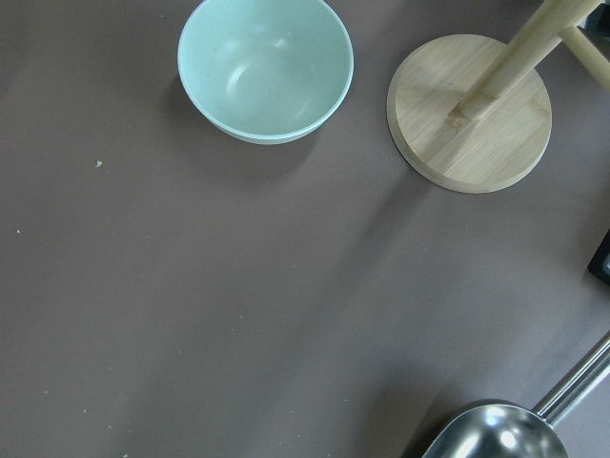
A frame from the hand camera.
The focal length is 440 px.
The distance from the camera to the metal scoop at (496, 435) comes out to 328 millimeters.
The camera sees the pale green bowl at (266, 68) at a depth of 387 millimeters.
Point (167, 124) lies at roughly 380 millimeters from the camera.
The range from the camera to point (139, 108) is 381 millimeters.
The range from the camera to point (478, 294) is 370 millimeters.
